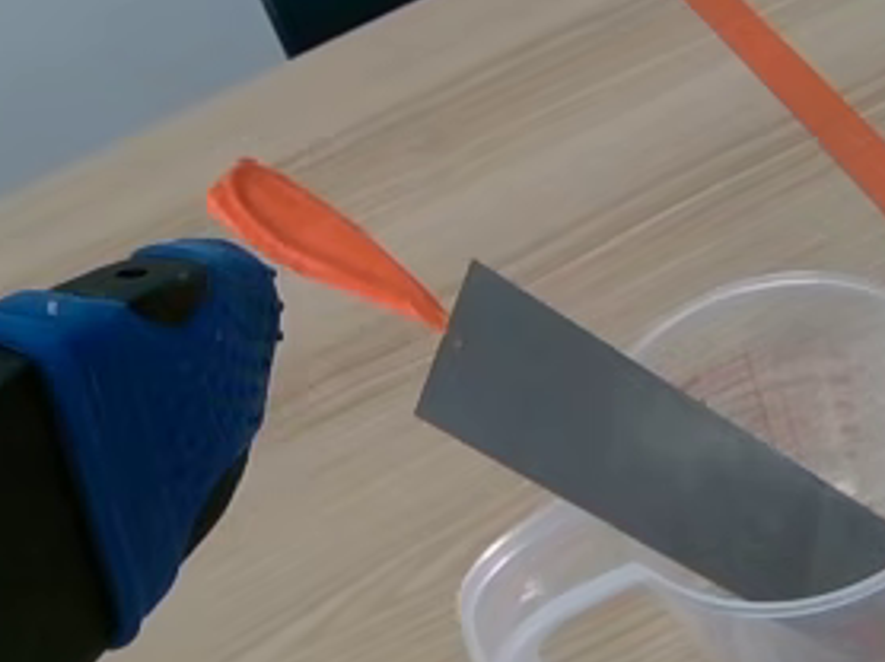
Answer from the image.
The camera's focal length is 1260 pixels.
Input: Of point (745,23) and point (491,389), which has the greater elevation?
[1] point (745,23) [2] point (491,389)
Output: 2
